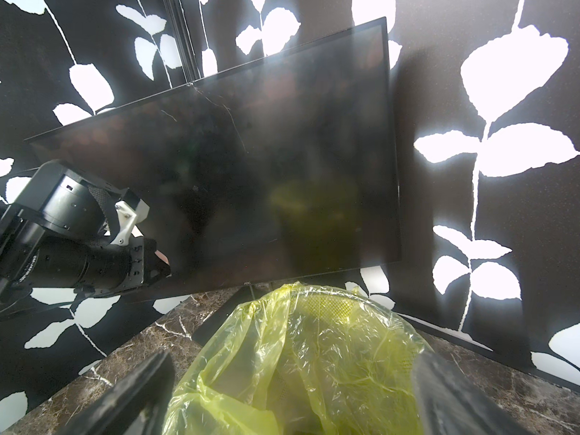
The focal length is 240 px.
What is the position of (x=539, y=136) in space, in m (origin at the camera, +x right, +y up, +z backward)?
(0.343, 0.103, -0.339)

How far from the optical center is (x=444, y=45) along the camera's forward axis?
0.372m

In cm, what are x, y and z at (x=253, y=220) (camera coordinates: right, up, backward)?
(-6.5, -0.6, -44.2)

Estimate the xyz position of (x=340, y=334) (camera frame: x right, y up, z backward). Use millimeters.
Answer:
(66, -141, -311)

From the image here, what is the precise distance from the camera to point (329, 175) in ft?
1.314

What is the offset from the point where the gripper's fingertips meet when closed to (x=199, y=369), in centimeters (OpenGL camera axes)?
(-9.2, -9.0, -14.8)

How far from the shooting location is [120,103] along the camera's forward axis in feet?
2.090

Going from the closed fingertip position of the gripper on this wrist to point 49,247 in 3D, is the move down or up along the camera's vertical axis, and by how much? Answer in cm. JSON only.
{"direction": "up", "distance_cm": 2.6}

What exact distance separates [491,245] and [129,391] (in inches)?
21.23

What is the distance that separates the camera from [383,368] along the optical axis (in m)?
0.272

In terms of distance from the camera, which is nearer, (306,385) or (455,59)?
(306,385)

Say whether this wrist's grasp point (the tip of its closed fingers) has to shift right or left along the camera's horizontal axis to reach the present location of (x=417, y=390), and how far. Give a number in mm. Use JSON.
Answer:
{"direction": "right", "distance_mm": 47}

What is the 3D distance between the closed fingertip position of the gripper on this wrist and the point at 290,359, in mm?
245

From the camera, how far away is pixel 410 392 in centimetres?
24.0

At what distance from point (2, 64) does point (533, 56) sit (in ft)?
2.903

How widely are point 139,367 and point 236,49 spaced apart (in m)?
0.713

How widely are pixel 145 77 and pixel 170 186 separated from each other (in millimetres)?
430

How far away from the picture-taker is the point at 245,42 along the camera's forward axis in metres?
0.604

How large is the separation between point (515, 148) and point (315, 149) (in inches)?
11.50

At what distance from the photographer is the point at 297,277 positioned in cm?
48.4

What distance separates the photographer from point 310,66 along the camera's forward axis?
34.5 cm

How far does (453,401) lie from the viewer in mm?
69

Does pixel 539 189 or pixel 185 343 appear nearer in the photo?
pixel 539 189

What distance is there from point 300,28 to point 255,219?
1.219 feet

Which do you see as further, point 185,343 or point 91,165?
point 185,343

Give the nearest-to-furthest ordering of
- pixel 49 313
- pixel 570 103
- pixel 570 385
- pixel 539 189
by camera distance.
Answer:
pixel 570 103, pixel 539 189, pixel 570 385, pixel 49 313

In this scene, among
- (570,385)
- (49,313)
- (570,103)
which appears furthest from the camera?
(49,313)
